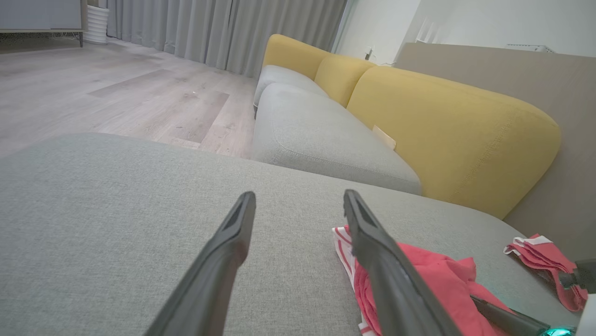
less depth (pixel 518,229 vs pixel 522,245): pixel 522,245
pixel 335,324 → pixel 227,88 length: 261.9 cm
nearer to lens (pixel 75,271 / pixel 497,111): pixel 75,271
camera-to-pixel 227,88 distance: 244.8 cm
